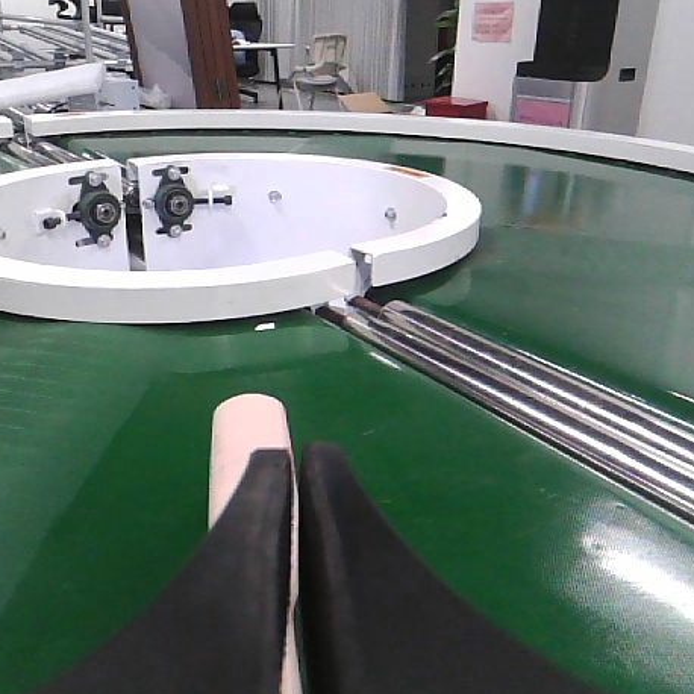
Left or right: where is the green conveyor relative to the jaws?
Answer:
left
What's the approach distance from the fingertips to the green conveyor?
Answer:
11.8 inches
